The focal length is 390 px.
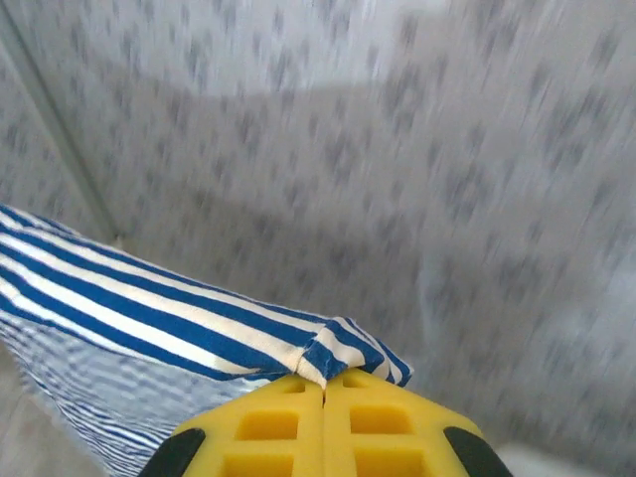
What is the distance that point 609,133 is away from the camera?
233 millimetres

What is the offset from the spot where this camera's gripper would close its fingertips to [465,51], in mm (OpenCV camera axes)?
(95, -159, 159)

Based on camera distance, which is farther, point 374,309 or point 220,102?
point 374,309

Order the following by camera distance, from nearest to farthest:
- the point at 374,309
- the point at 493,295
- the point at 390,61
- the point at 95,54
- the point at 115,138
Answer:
the point at 390,61
the point at 493,295
the point at 374,309
the point at 95,54
the point at 115,138

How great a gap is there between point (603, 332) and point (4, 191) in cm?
82.0

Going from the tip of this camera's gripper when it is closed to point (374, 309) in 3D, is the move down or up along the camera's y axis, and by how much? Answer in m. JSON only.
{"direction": "down", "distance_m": 0.048}

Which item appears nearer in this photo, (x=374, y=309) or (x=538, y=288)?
(x=538, y=288)

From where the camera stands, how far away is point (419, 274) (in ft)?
1.266

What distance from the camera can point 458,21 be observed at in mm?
245

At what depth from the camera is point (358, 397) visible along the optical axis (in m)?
0.074

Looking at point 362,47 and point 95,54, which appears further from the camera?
point 95,54

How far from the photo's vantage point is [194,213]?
578mm

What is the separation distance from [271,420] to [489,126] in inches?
10.29

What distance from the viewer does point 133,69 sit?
0.468 meters

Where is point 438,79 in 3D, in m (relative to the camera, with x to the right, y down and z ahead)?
(0.084, -0.112, 0.272)

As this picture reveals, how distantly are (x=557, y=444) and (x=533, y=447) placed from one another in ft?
0.107

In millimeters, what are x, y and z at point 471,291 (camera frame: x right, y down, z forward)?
(141, 49, 360)

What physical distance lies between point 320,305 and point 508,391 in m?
0.239

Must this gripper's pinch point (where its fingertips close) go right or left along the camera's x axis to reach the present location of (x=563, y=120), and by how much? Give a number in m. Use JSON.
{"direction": "right", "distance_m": 0.153}

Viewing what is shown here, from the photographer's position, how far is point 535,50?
0.231 meters

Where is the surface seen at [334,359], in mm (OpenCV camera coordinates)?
(3, 26, 84)

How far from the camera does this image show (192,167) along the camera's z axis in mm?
514

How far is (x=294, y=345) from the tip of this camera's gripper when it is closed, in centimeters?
1.2

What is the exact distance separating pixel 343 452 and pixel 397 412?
17 mm

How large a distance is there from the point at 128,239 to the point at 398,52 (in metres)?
0.680

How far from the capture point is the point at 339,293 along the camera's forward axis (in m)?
0.480

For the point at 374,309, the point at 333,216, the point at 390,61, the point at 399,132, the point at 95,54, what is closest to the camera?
the point at 390,61
